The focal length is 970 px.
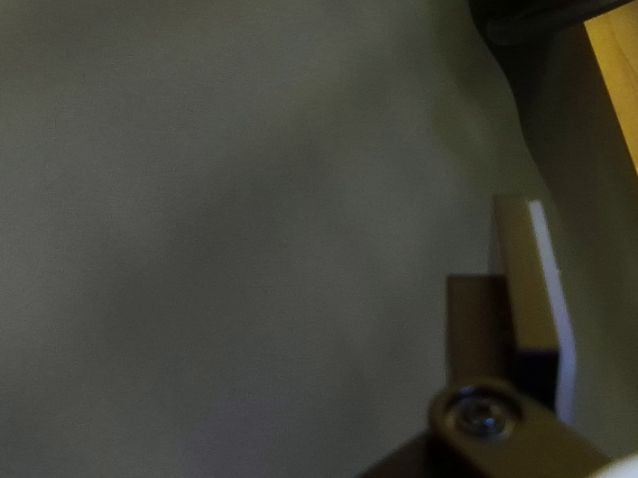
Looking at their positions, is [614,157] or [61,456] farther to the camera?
[614,157]

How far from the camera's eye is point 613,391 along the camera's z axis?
1.942 ft

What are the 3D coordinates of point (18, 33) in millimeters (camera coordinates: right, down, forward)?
(-105, -73, 351)

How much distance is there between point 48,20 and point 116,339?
0.12 meters

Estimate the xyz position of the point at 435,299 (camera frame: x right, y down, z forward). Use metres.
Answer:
(0.061, 0.032, 0.496)

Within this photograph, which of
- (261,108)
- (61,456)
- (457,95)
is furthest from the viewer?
(457,95)

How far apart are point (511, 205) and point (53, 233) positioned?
23.2 centimetres

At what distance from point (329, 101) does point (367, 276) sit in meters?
0.09

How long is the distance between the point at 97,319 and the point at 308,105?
0.18 m

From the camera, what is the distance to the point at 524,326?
0.358 feet

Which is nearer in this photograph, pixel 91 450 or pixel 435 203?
pixel 91 450

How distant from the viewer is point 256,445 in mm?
371

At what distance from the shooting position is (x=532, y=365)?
0.348ft

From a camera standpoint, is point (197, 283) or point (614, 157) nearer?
point (197, 283)

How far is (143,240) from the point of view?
1.194 ft

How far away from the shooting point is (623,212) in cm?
65.0

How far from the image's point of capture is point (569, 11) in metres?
0.52

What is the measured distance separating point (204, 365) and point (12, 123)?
0.11m

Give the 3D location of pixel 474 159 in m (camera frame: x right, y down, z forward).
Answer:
(0.096, -0.049, 0.580)

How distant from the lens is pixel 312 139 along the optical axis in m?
0.47

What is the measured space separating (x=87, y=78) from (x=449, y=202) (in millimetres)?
238

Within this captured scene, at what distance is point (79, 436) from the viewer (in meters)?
0.32

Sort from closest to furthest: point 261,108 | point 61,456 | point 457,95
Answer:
point 61,456, point 261,108, point 457,95
